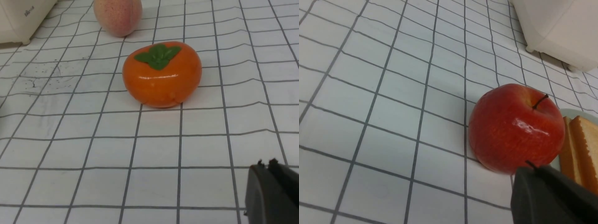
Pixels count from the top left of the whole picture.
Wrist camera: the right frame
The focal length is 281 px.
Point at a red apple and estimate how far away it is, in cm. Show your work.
Position in the image: (515, 128)
Endpoints: (469, 141), (561, 114)
Apparent size = sqrt((561 - 469)^2 + (141 - 114)^2) = 96 px
Actual size: about 7.9 cm
Depth = focal length * actual size / apparent size = 281 * 7.9 / 96 = 23.1 cm
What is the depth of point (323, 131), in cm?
21.5
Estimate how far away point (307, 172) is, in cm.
18.9
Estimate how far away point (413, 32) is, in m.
0.359
